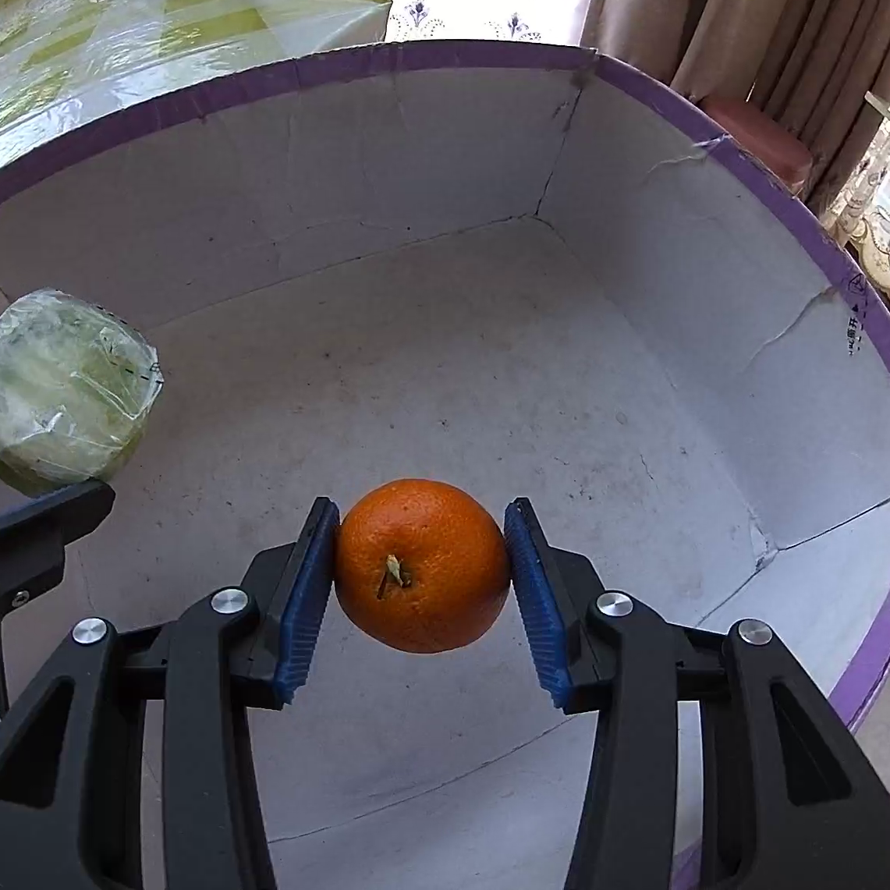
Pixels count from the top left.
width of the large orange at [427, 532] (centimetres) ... 3.9
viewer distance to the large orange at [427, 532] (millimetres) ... 102
